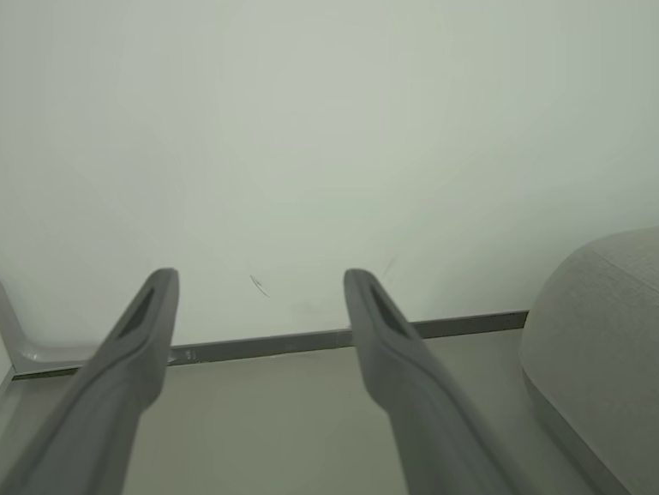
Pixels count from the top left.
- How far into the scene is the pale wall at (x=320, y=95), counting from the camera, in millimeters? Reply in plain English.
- The estimated depth of the pale wall at (x=320, y=95) from the camera is 738 millimeters.
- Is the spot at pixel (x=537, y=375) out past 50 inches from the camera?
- No.
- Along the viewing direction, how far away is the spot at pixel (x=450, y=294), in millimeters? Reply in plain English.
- The spot at pixel (x=450, y=294) lies at roughly 988 millimeters from the camera.
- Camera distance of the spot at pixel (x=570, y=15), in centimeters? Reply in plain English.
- From the viewpoint of this photo, the spot at pixel (x=570, y=15) is 76.8 centimeters away.
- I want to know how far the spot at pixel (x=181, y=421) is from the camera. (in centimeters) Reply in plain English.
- Measured from the camera, the spot at pixel (x=181, y=421) is 76.9 centimeters away.
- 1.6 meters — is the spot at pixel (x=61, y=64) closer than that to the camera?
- Yes.
